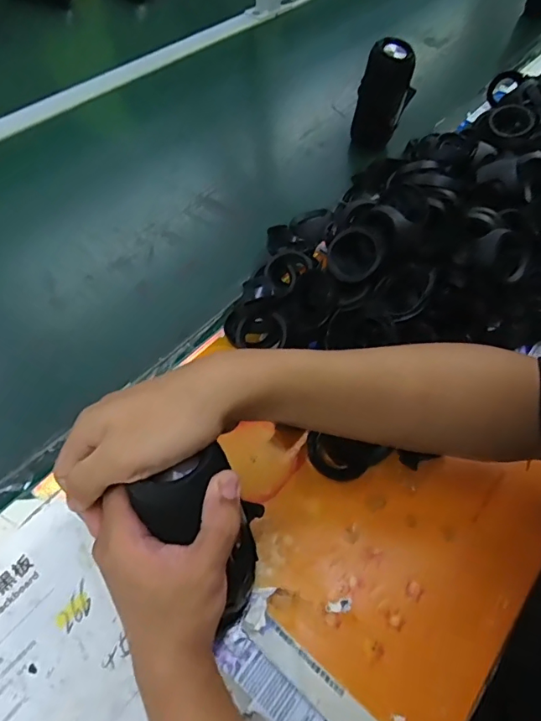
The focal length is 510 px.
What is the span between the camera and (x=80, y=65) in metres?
1.159

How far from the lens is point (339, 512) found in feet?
1.505

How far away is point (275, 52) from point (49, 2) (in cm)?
50.2

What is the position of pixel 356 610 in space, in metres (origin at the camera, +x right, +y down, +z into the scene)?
(0.068, 0.199, 0.416)

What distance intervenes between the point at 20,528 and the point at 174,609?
199mm

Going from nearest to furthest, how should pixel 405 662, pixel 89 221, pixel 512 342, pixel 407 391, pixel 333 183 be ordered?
pixel 407 391
pixel 405 662
pixel 512 342
pixel 89 221
pixel 333 183

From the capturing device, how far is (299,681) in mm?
389

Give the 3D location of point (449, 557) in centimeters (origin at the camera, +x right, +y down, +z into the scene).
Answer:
(15.1, 16.5, 43.9)

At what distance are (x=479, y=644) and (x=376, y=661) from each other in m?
0.083

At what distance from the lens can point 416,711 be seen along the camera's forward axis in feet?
1.249

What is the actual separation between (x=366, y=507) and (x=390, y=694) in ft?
0.447

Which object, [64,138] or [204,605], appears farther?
[64,138]

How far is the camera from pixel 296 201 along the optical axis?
0.771 meters

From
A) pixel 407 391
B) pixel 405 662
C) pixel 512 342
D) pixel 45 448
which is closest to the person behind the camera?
pixel 407 391

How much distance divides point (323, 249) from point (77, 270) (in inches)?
12.00

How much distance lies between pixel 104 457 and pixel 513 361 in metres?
0.292

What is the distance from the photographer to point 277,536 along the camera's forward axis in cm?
44.8

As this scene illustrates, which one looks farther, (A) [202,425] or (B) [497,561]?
(B) [497,561]

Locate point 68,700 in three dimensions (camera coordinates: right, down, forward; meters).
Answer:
(-0.146, 0.244, 0.377)

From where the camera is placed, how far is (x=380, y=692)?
15.23 inches

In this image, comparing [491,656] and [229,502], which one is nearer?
[229,502]

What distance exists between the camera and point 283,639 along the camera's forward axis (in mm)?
402

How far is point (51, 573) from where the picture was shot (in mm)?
420
